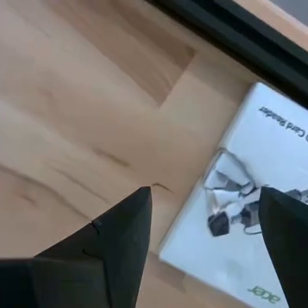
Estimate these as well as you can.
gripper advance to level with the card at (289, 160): 58 mm
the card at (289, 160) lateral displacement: right 52 mm
